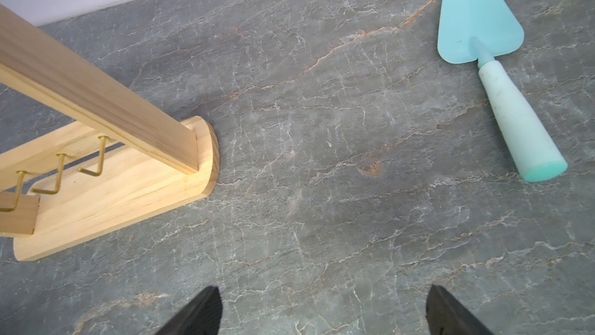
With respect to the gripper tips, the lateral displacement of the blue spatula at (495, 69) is 14.9 centimeters to the right.
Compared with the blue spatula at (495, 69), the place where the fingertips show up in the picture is lower.
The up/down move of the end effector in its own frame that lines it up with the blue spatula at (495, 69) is 6.5 centimeters up.
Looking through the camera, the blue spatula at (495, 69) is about 20.7 centimeters away.
